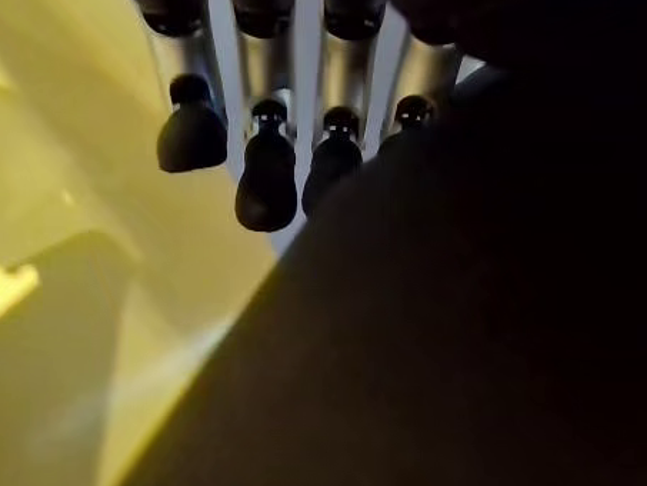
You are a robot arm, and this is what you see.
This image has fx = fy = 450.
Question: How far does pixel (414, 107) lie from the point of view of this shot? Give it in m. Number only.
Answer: 0.086

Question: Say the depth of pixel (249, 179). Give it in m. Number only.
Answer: 0.120

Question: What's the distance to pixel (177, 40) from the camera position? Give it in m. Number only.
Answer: 0.090

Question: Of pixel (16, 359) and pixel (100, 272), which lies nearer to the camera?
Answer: pixel (16, 359)

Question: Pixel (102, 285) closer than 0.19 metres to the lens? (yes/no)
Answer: Yes

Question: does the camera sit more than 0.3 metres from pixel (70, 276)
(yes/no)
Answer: No

